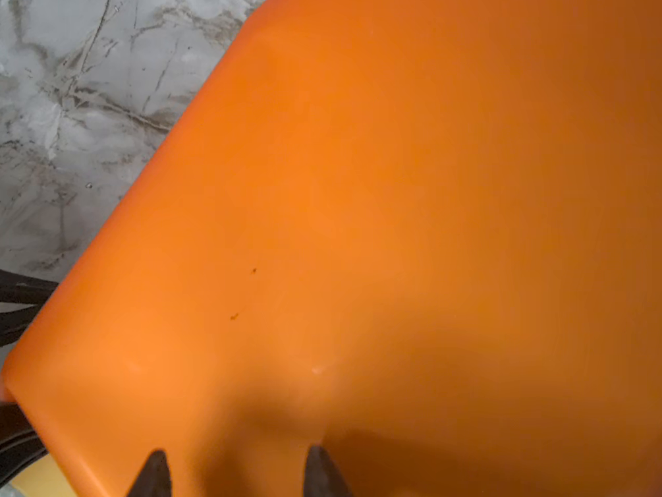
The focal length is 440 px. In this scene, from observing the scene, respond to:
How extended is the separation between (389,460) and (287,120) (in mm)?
75

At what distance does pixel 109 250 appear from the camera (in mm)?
115

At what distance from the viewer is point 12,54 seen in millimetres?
251

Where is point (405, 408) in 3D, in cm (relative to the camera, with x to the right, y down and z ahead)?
(1.3, 2.9, 9.4)

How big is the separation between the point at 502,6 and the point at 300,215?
63 millimetres

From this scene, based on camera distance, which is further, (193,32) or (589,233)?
(193,32)

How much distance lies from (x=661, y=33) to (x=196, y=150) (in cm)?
10.3

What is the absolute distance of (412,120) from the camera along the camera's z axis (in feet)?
0.35

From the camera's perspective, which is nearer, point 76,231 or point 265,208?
point 265,208

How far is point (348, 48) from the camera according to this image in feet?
0.37

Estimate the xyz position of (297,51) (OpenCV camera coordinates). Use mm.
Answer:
(-10, -49, 117)

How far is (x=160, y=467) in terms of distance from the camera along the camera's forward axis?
84mm

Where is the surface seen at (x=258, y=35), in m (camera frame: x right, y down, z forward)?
(-0.021, -0.056, 0.120)

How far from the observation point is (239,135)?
0.12 metres

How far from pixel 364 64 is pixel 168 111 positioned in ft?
0.47

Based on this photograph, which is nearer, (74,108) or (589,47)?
(589,47)

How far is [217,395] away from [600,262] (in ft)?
0.26

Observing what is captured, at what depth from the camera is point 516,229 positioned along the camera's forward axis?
98 millimetres

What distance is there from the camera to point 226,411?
3.92 inches

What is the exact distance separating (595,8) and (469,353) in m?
0.07

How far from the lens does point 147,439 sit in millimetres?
101
